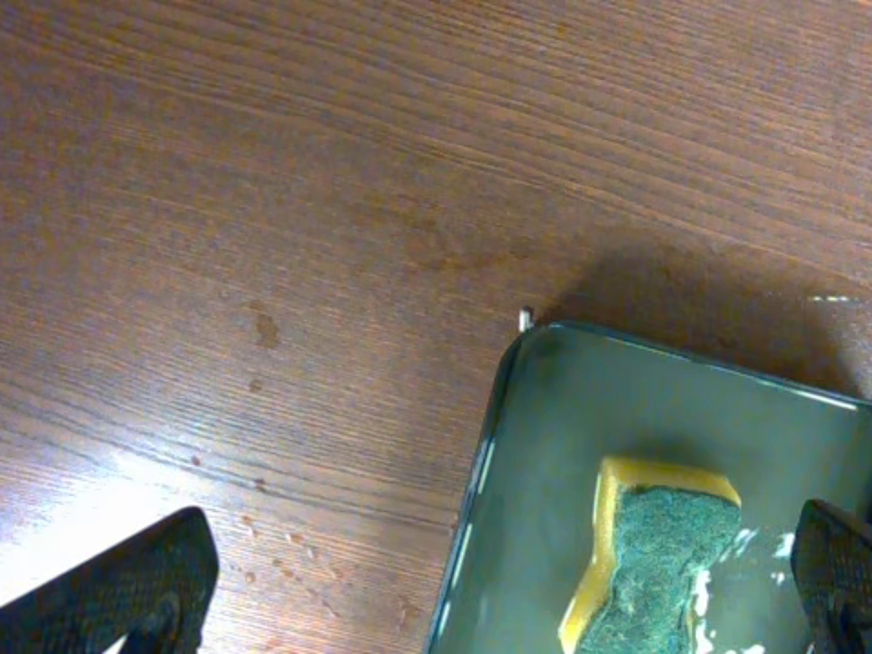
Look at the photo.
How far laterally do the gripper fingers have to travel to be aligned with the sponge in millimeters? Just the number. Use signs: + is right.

65

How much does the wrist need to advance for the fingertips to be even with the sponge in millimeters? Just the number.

113

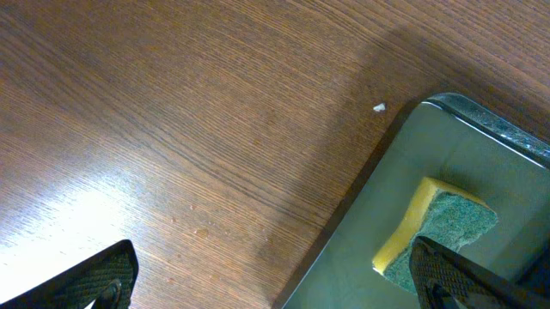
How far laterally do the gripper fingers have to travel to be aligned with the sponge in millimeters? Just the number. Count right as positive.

138

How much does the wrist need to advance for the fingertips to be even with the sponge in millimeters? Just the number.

104

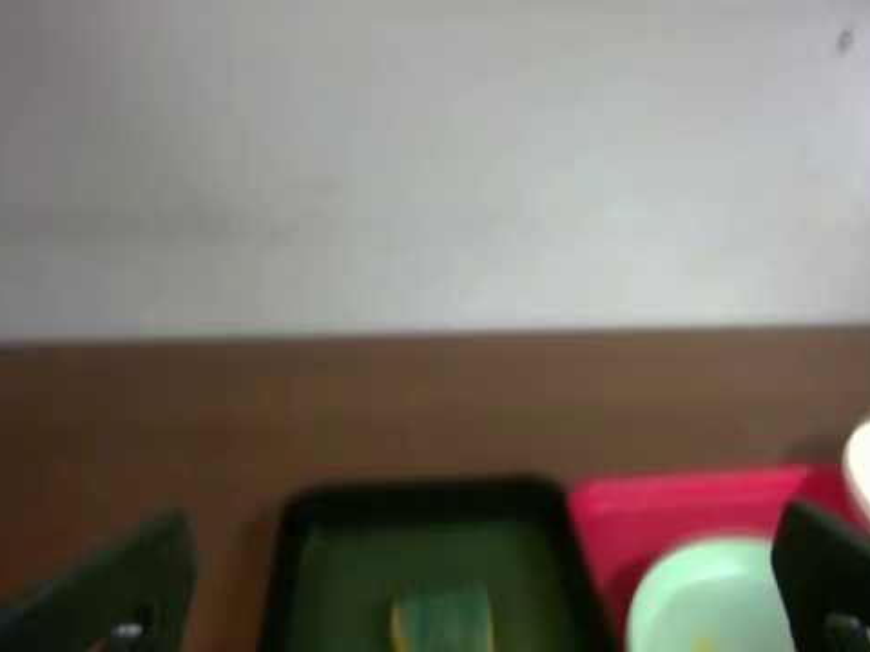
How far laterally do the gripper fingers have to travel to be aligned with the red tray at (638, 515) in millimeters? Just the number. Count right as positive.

113

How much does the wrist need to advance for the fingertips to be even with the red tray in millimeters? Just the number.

263

